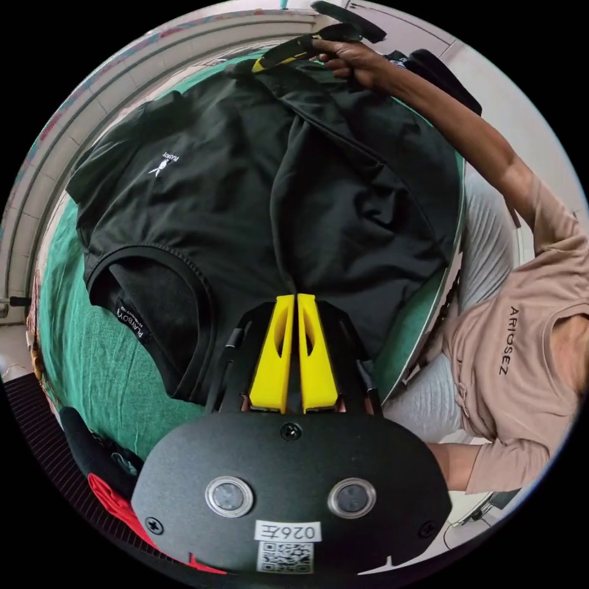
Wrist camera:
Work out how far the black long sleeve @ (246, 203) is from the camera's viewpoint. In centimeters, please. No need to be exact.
18cm

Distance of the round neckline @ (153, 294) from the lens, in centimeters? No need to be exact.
16cm

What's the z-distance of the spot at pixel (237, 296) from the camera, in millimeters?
183mm

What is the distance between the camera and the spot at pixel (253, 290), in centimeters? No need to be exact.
19cm

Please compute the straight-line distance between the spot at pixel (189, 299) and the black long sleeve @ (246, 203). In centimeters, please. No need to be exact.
13cm

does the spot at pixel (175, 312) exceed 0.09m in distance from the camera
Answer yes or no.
yes

